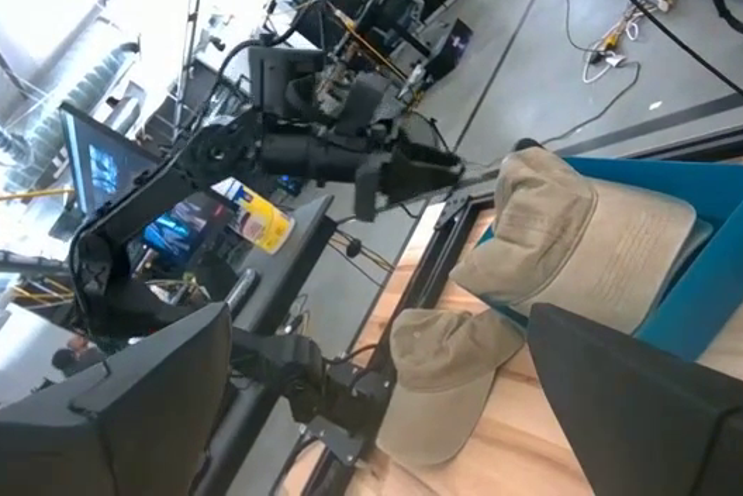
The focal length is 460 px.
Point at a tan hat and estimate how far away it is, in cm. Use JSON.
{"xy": [452, 347], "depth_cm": 50.5}
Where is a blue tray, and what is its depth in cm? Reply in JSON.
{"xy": [728, 192], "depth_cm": 34.8}
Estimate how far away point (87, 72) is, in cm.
447.7
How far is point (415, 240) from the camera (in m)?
0.851
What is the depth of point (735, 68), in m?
1.635
